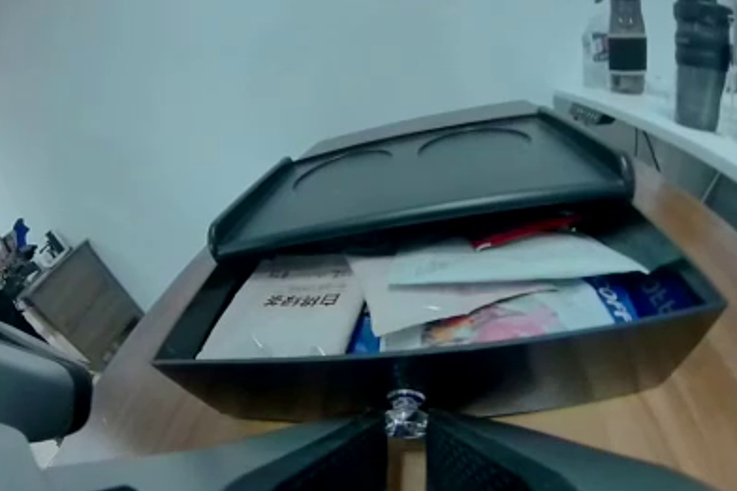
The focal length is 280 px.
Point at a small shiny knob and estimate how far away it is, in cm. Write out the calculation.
Position in the image: (403, 412)
Edges: (406, 388), (406, 439)
Size in pixels = 439 - 388 = 51 px
Physical size ≈ 2.1 cm
Depth = focal length × physical size / size in pixels = 280 × 2.1 / 51 = 11.5 cm
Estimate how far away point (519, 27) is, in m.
0.537
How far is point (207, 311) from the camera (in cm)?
14.6
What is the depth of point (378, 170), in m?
0.192
